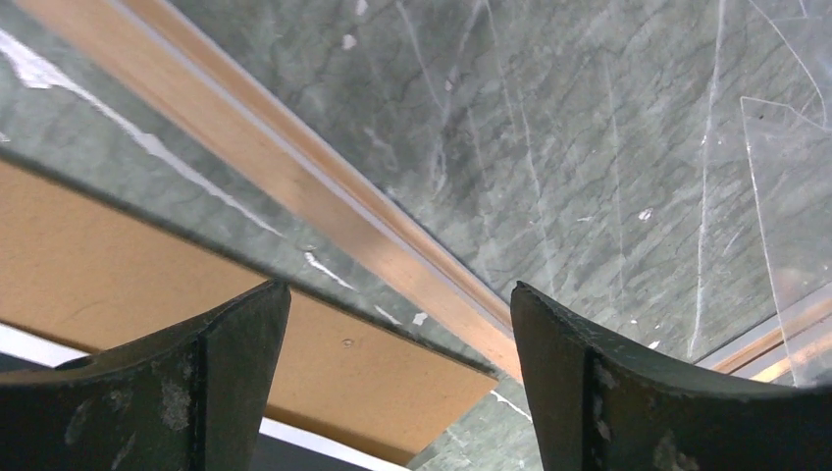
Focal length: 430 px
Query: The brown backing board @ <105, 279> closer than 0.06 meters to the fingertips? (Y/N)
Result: N
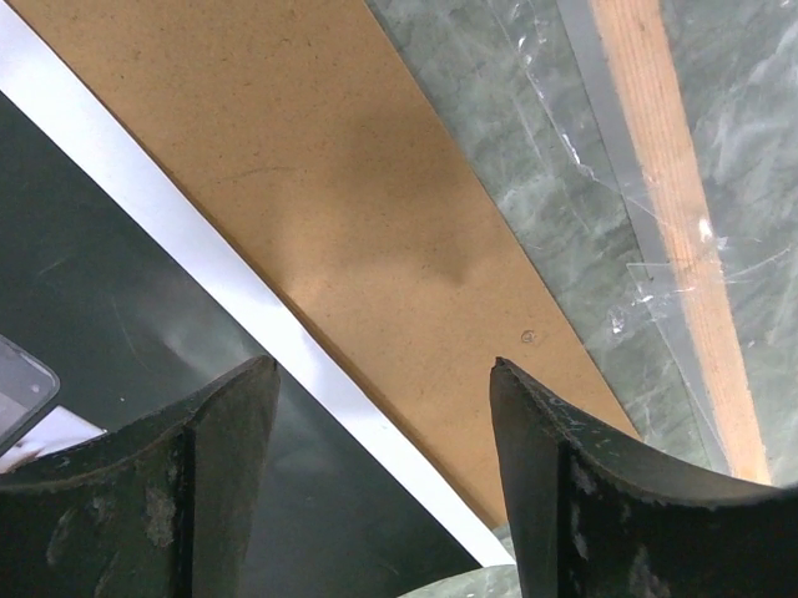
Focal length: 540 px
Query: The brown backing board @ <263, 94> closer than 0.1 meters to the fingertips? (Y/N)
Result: Y
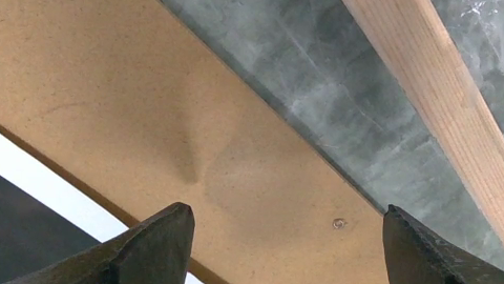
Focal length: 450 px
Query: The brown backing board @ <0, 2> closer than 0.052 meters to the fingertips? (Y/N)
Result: N
